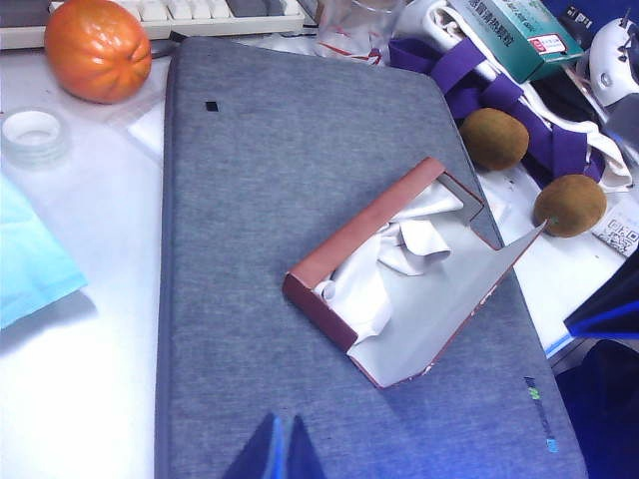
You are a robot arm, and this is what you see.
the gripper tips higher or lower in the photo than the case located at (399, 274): lower
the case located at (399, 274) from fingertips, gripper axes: right by 6.1 cm, down by 10.7 cm and forward by 22.0 cm
